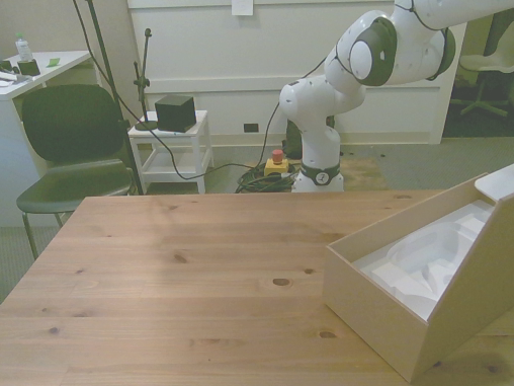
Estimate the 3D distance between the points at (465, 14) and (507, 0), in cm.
5.5
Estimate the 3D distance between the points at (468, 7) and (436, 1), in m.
0.052
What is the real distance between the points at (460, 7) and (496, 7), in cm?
4.9
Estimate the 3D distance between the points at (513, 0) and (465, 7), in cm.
6.4
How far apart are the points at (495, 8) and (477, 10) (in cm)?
2.5
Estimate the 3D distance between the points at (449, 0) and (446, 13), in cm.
2.5
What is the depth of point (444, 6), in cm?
62.0
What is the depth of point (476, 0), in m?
0.588
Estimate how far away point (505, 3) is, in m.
0.589
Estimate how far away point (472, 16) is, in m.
0.620
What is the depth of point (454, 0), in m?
0.601
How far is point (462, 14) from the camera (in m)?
0.617
